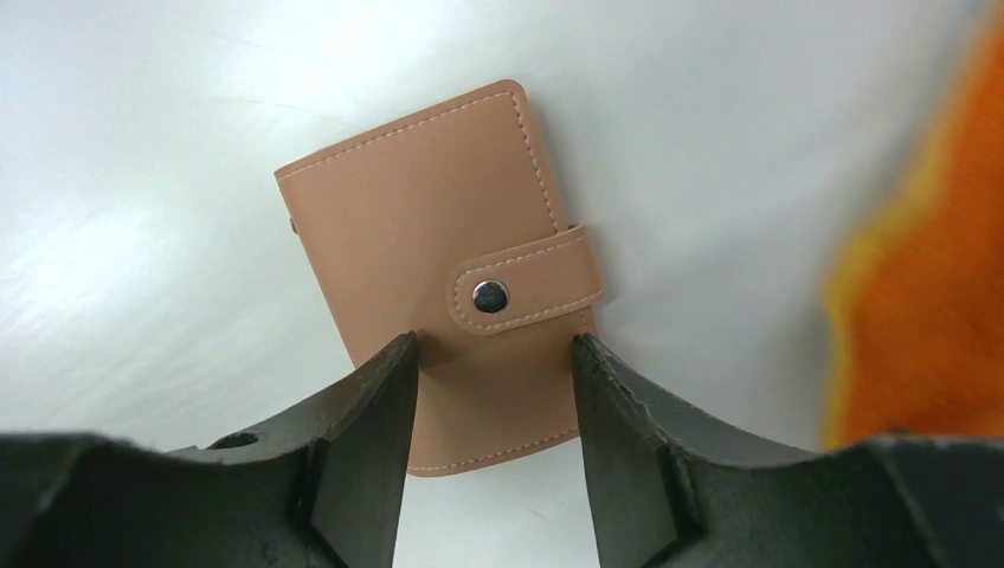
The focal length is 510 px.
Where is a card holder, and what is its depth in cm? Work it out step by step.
Location: (438, 237)
Endpoints: (392, 122), (538, 451)
Span in pixels = sqrt((538 - 392)^2 + (451 - 122)^2) = 360 px
True span ≈ 10.7 cm
Depth = focal length * true span / span in pixels = 510 * 10.7 / 360 = 15.2 cm
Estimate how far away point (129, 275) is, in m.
0.178
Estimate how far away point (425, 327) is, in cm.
15.2
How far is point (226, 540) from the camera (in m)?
0.051
